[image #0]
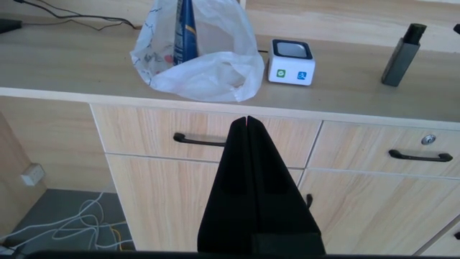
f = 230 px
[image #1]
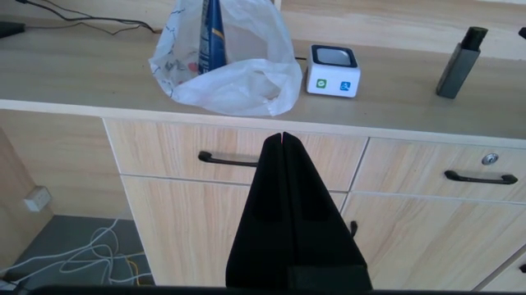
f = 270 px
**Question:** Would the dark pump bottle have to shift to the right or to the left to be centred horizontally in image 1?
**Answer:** Left

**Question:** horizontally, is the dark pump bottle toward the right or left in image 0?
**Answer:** Right

